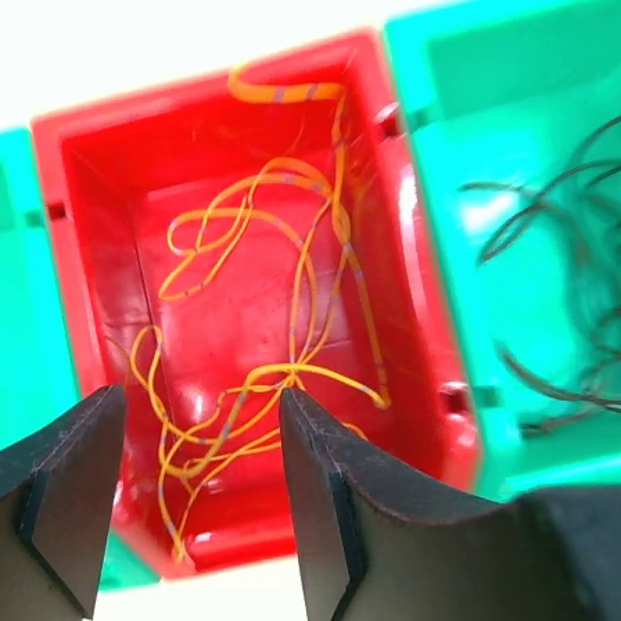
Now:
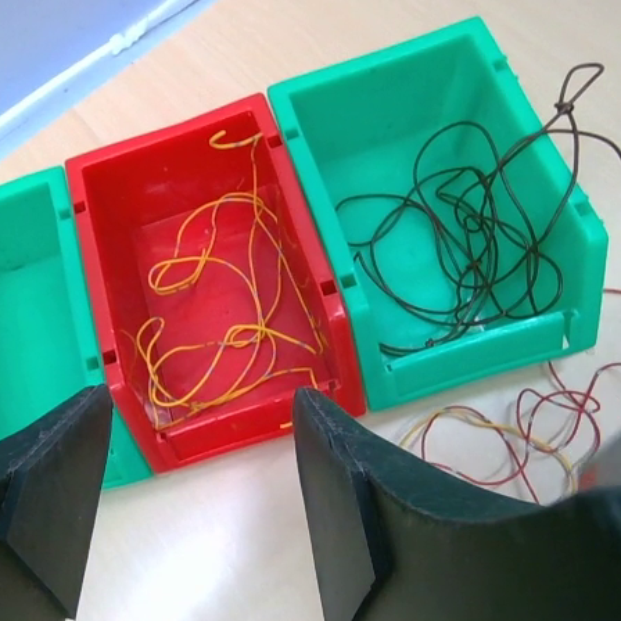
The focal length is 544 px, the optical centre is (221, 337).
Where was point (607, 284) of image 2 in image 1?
out of view
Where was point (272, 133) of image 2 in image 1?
[386, 112]
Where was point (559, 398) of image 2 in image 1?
out of view
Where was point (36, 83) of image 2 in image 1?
out of view
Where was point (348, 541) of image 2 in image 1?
on the gripper
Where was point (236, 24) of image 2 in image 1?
out of view
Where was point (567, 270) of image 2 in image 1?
out of view
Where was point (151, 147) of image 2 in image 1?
[177, 110]
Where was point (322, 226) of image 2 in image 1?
[454, 297]
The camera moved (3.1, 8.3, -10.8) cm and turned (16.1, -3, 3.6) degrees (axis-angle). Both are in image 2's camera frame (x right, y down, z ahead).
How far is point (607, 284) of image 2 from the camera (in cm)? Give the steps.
Match in image 1: out of view, so can't triangulate
Depth ≈ 31.1 cm
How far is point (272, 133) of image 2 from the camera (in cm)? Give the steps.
Match in image 1: (386, 112)
Lens distortion: small
Without the rotation = (386, 112) rotated by (-16.1, 3, -3.6) degrees = (395, 264)
Disparity in y = 264 − 133 = 131 px
Pixels from centre = 264 − 337 = -73 px
Depth = (focal length × move down − pixels from centre × move ahead) / disparity = (544 × 8.3 − (-73) × (-10.8)) / 131 = (4515.2 − 788.4) / 131 = 3726.8 / 131 = 28.4 cm
